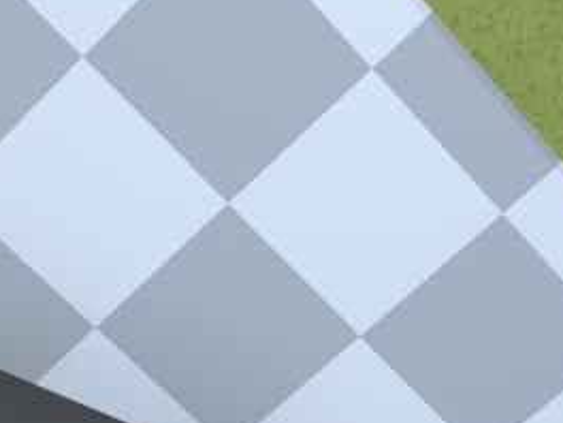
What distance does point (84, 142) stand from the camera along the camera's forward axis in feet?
0.629

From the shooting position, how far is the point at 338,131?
187mm

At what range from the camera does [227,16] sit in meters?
0.183

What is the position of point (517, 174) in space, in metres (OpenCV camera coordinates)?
(0.051, -0.008, 0.187)

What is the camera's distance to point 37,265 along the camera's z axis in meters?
0.199

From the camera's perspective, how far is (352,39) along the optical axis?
7.19 inches

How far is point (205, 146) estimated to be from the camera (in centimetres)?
19.0

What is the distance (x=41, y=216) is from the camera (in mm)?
197

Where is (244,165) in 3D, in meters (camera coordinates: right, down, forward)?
(-0.008, -0.010, 0.191)

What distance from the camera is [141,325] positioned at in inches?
7.93

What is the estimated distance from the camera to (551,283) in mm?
192
